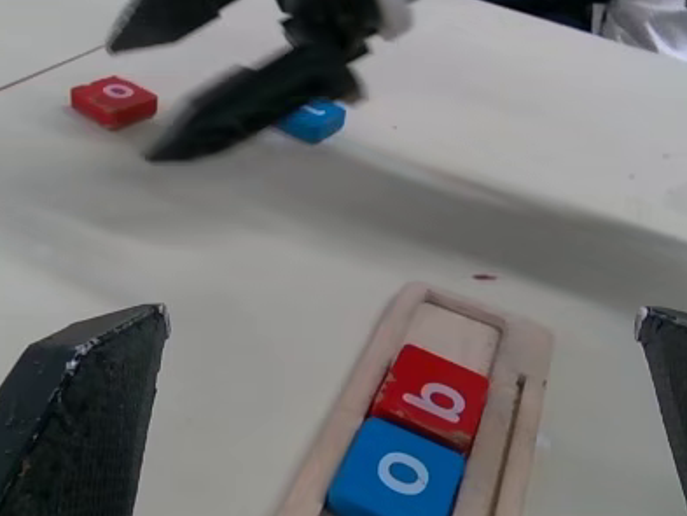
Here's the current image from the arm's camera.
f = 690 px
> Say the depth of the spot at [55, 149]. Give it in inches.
12.2 inches.
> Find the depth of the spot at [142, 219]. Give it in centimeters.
28.1 centimeters.
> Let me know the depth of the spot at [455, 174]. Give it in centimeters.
36.7 centimeters.
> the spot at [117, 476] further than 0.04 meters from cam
Yes.
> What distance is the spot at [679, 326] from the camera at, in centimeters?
9.4 centimeters.
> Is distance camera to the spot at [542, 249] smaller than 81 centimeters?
Yes.
